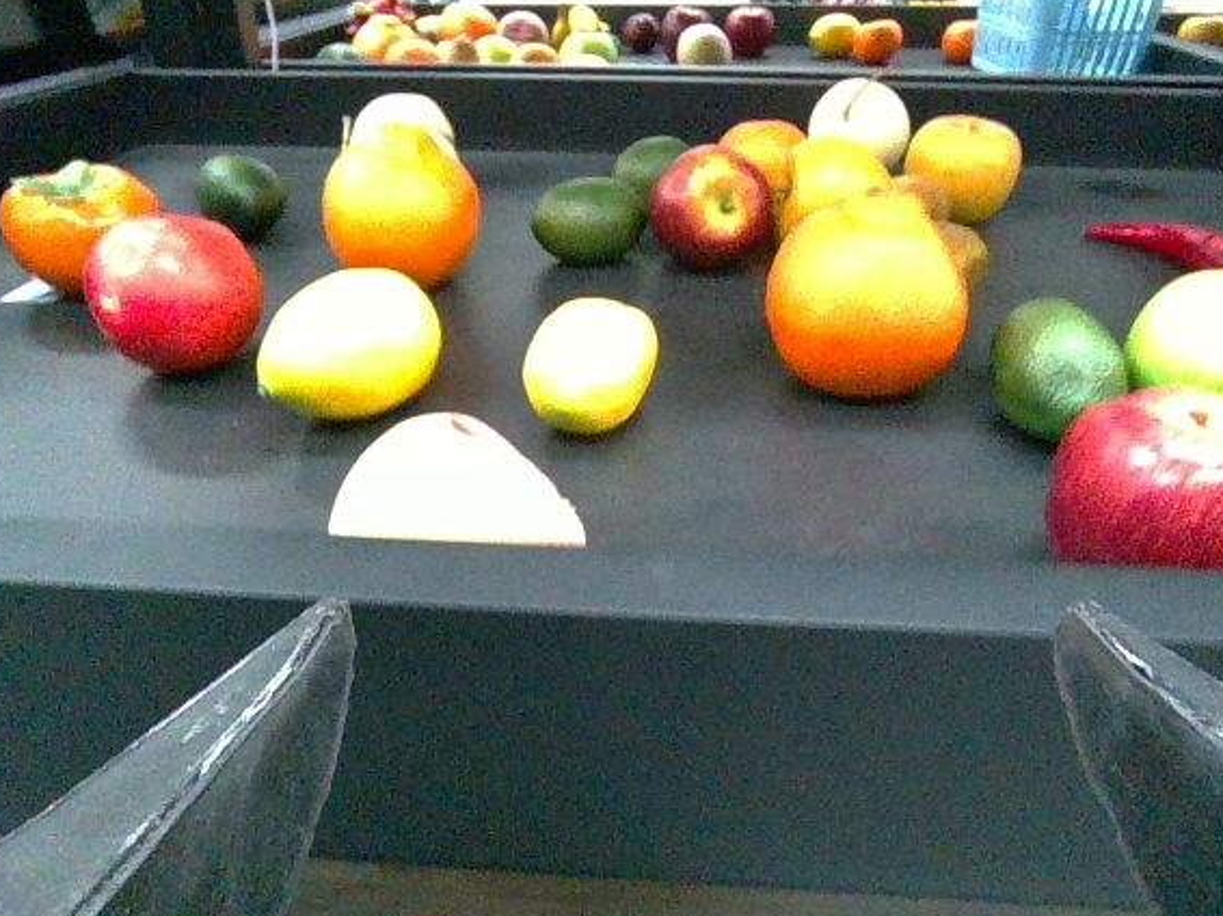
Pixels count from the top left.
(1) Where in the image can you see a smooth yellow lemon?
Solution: x=588, y=364
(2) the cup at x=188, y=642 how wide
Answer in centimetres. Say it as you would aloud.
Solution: cup not visible
